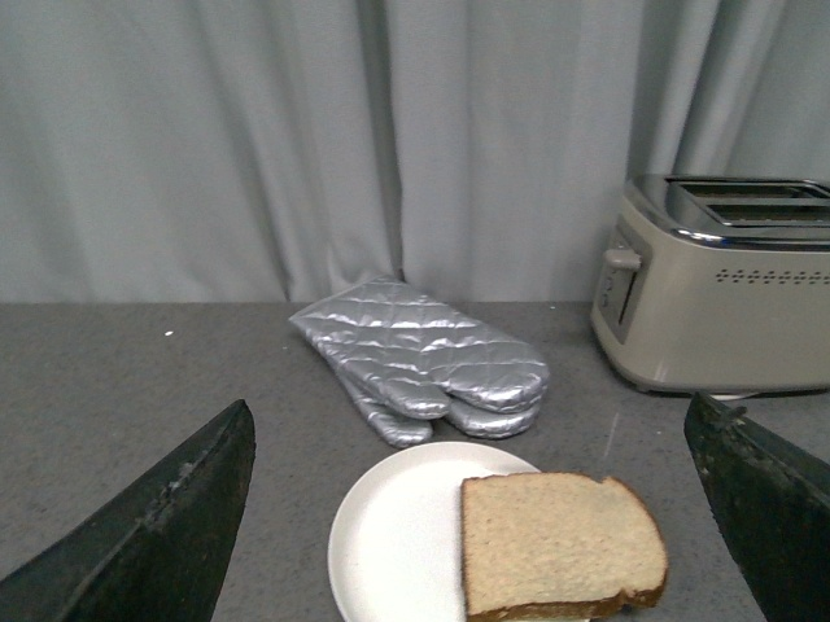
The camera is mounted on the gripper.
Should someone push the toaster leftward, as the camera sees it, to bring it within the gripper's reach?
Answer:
yes
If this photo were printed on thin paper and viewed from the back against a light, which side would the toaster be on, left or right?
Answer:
left
